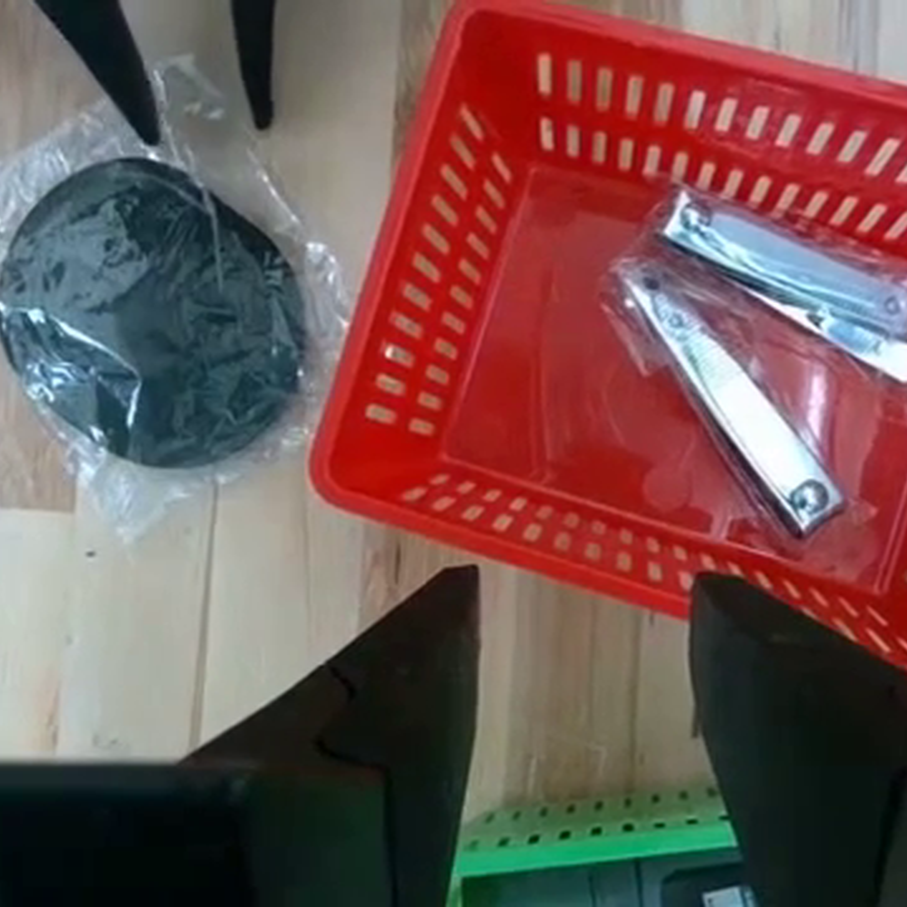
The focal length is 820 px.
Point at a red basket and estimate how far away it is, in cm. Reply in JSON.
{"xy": [588, 104], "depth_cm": 19.2}
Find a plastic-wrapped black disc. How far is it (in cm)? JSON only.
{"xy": [149, 306], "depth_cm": 23.5}
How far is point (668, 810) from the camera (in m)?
0.19
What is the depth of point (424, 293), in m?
0.19
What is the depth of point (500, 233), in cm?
22.0
